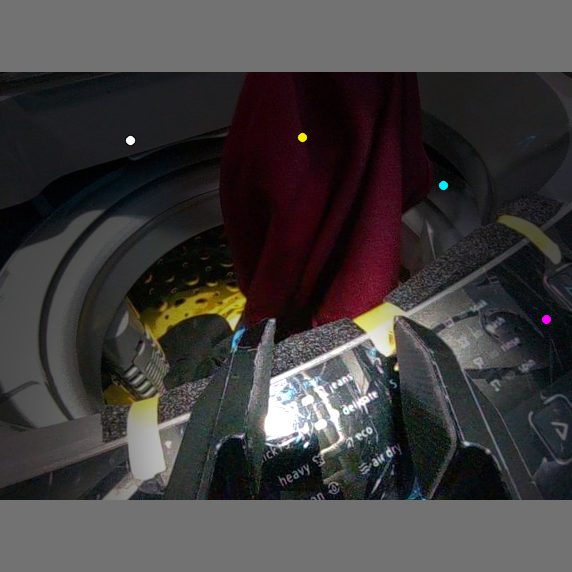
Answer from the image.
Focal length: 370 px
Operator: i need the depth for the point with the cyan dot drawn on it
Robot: 35.9cm
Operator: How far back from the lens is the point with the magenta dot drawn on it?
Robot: 12.6cm
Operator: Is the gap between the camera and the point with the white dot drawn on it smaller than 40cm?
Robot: Yes
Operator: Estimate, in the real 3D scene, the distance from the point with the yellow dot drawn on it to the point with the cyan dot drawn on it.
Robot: 24.9cm
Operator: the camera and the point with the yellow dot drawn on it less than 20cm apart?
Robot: Yes
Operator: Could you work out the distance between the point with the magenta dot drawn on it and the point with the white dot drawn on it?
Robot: 31.7cm
